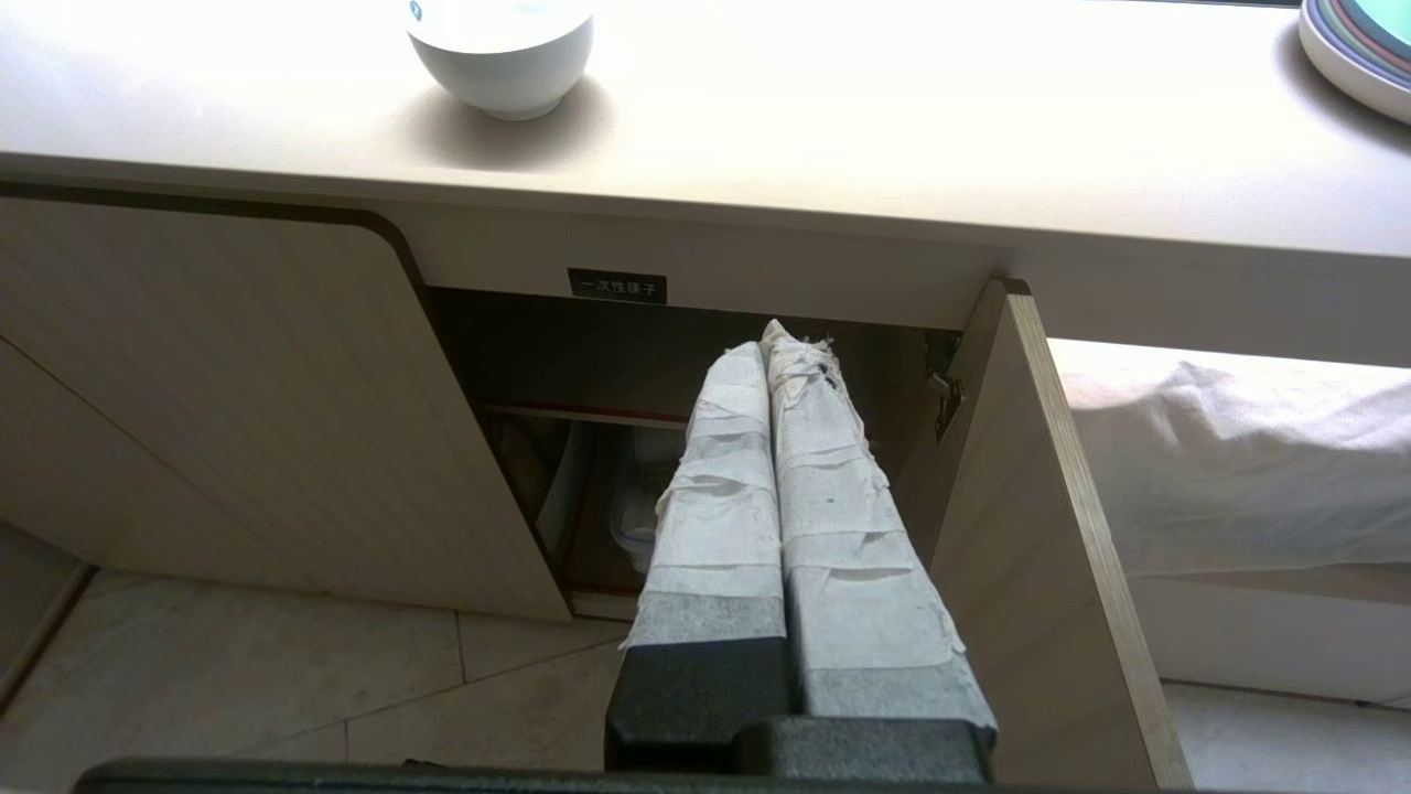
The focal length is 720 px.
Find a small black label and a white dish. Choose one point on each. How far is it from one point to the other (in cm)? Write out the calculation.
Small black label: at (604, 285), depth ≈ 50.5 cm
White dish: at (1364, 86), depth ≈ 48.8 cm
Gap in the image plane ≈ 54.2 cm
Depth gap = 50.5 − 48.8 = 1.7 cm
Distance = √(gap in the image plane² + depth gap²) = √(54.2² + 1.7²) = 54.2 cm
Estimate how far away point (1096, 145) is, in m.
0.469
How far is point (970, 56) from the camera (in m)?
0.529
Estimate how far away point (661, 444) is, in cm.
109.7
